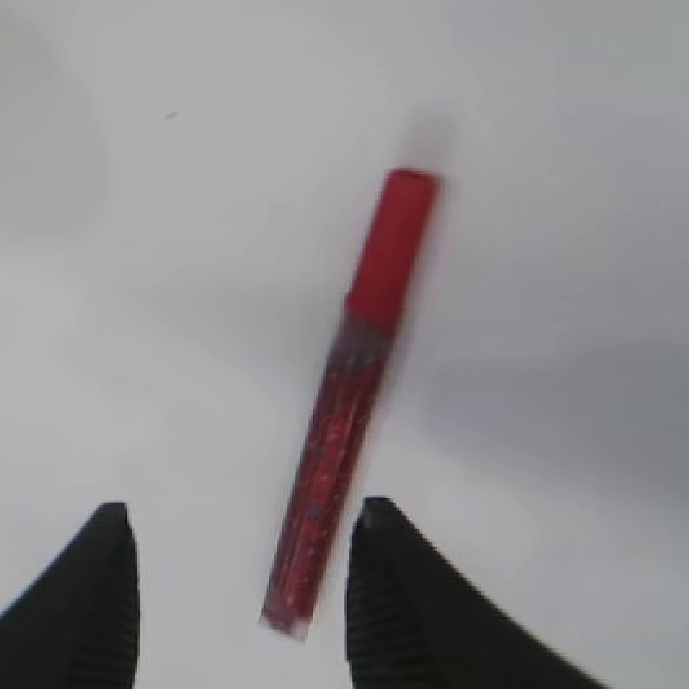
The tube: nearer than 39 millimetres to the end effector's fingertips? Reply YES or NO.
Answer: NO.
